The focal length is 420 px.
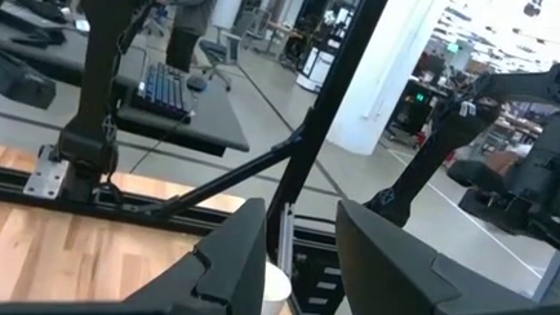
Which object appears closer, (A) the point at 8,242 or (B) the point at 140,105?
(A) the point at 8,242

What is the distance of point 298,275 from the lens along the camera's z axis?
0.88m

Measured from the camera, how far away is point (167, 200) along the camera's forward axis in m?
0.77

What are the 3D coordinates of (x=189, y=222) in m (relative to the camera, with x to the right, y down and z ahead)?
(-0.170, 0.121, 0.778)

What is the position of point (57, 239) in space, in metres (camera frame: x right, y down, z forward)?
(-0.340, 0.125, 0.627)

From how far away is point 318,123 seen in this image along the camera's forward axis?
748 millimetres

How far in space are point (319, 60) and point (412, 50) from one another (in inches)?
60.72

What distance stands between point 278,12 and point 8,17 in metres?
4.95

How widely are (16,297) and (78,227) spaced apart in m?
0.17

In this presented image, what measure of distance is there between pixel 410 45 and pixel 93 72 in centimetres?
449.5

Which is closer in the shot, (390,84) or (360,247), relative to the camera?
(360,247)

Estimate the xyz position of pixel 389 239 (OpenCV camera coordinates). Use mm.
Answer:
(21, 16, 81)

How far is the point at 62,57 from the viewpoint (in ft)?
2.93

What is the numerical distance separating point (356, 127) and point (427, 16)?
4.674ft

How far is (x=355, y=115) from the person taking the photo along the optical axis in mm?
4898

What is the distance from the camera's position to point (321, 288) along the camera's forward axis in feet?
3.02

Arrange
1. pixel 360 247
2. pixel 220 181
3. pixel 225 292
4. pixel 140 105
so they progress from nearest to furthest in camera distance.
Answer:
pixel 225 292
pixel 360 247
pixel 220 181
pixel 140 105

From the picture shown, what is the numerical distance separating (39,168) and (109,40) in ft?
1.02

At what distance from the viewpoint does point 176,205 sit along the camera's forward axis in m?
0.76

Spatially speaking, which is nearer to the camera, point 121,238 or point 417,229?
point 121,238

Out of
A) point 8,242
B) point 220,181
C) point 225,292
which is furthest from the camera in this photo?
point 220,181

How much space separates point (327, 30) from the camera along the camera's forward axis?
5.71 meters

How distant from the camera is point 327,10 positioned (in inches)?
221.36
